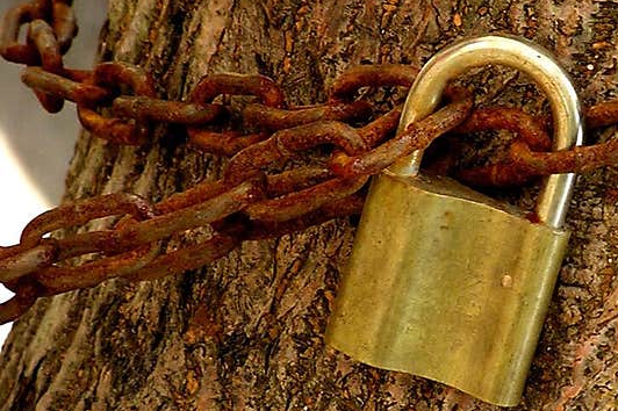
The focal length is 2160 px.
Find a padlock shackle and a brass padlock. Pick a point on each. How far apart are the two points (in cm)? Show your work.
Padlock shackle: pixel (534, 73), depth ≈ 42.4 cm
Brass padlock: pixel (457, 250), depth ≈ 43.0 cm
Offset across the image ≈ 3.8 cm
Depth offset = 43.0 - 42.4 = 0.6 cm
Distance = √(offset across the image² + depth offset²) = √(3.8² + 0.6²) = 3.8 cm
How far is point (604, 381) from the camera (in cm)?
44.7
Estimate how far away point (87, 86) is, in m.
0.47
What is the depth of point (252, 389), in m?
0.47
